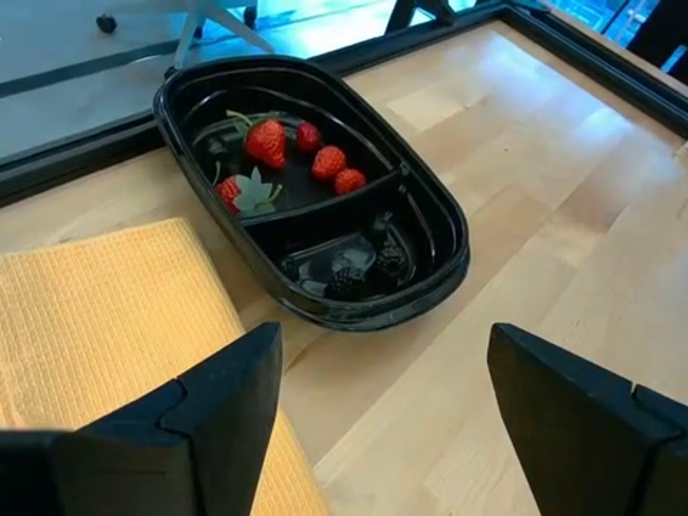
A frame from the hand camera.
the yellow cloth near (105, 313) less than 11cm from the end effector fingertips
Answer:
no
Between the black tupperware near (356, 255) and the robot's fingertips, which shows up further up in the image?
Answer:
the black tupperware near (356, 255)
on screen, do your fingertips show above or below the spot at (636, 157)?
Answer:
below
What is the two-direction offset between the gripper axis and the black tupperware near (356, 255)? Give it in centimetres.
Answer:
0.4cm right, then 4.8cm down
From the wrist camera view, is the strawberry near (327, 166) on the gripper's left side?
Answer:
yes
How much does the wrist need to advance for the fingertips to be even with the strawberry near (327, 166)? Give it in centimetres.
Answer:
about 26.4cm
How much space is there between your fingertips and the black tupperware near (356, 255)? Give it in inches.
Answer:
about 8.2in
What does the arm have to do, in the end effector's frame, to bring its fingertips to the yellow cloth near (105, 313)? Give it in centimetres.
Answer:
12.4cm left, then 4.6cm down, then 11.0cm forward
